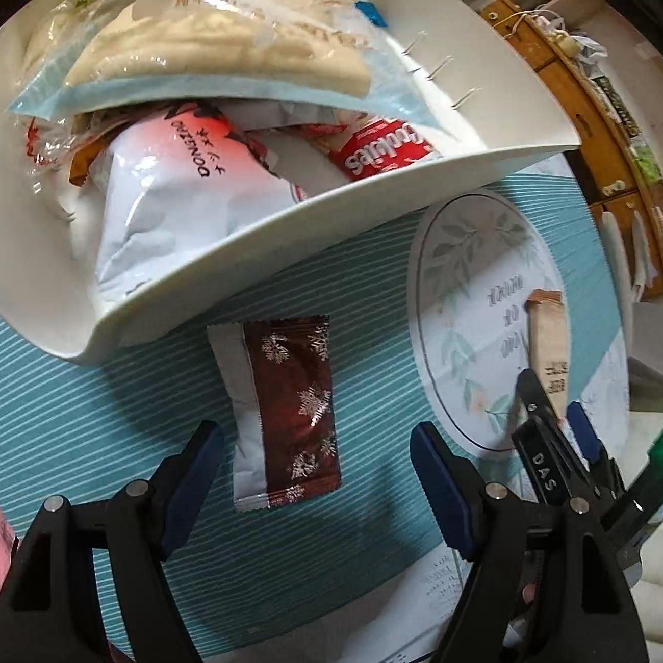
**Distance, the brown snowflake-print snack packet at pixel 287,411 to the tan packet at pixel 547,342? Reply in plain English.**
Around 19.2 cm, point to point.

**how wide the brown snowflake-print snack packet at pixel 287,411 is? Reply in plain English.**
Maybe 4.1 cm.

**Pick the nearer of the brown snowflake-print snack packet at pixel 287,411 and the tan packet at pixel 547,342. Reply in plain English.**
The brown snowflake-print snack packet is closer.

